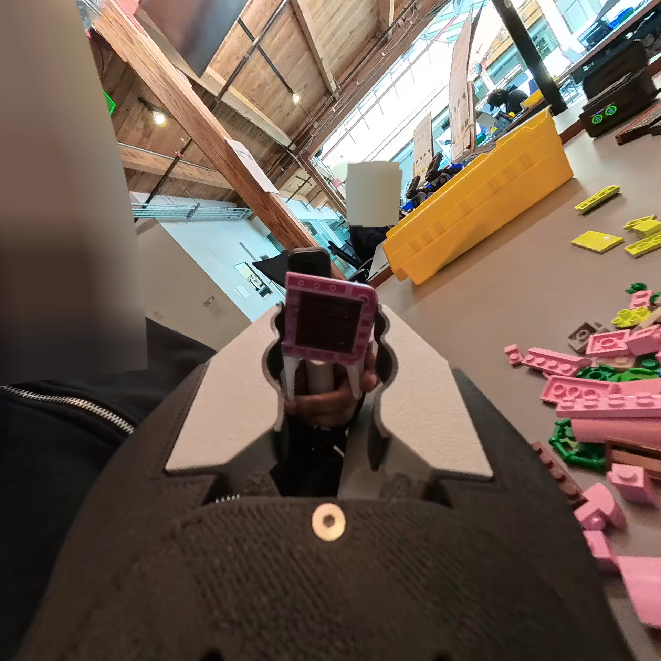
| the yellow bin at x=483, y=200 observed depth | 17.0 in |
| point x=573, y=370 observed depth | 6.0 in |
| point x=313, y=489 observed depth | 8.8 in |
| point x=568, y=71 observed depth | 82.4 in |
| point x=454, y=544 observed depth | 1.9 in |
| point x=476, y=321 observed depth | 10.8 in |
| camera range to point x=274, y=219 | 76.3 in |
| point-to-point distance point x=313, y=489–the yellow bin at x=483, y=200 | 18.3 in |
